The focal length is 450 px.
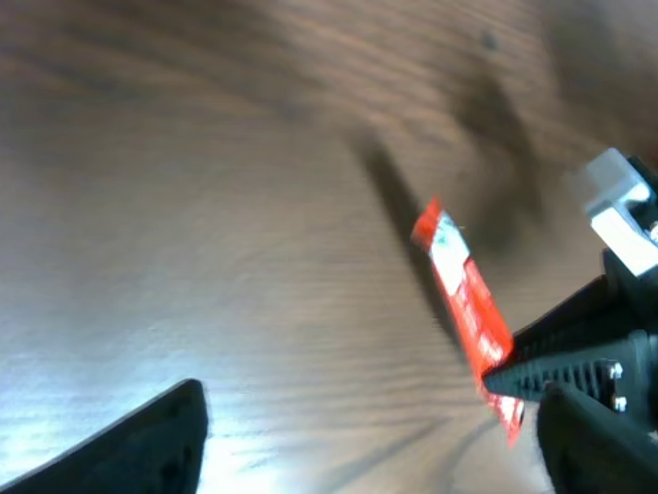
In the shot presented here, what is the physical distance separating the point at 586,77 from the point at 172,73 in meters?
0.31

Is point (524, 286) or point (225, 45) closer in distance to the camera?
point (225, 45)

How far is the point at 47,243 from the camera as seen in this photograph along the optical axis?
7.89 inches

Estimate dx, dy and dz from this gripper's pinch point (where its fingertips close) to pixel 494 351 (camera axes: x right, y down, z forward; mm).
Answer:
(74, 18, 118)

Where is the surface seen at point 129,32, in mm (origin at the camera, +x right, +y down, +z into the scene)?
(-90, -97, 210)

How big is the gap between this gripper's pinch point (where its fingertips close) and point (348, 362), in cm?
16.9

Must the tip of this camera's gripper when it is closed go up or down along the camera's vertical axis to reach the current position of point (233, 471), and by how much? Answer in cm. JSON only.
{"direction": "down", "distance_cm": 8.3}

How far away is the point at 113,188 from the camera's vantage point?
209mm

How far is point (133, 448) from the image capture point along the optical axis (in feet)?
0.24

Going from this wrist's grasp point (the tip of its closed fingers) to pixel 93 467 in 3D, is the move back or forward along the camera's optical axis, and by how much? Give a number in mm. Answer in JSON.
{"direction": "back", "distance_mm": 31}

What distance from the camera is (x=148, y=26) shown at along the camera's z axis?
0.21 metres

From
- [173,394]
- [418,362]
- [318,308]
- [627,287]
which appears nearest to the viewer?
[173,394]

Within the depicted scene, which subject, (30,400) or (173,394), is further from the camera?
(30,400)

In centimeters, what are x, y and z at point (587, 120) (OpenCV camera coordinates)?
(21.0, -10.3, 34.2)

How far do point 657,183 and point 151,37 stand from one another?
8.89 inches

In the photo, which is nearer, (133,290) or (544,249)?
(133,290)

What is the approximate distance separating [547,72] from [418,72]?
4.77 inches

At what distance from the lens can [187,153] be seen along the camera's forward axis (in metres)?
0.22

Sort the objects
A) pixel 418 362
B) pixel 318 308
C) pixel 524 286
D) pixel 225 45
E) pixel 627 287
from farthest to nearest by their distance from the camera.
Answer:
pixel 524 286 > pixel 418 362 > pixel 318 308 > pixel 225 45 > pixel 627 287

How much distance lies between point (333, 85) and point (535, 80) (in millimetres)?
167

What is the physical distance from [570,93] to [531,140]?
6.1 cm

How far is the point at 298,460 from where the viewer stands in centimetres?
25.0

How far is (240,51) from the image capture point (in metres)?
0.23

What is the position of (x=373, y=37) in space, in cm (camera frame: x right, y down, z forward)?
(2.7, -12.3, 26.0)

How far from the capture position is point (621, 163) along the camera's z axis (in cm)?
16.2

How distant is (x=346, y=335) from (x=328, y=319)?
0.051ft

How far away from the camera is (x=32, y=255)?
0.650 ft
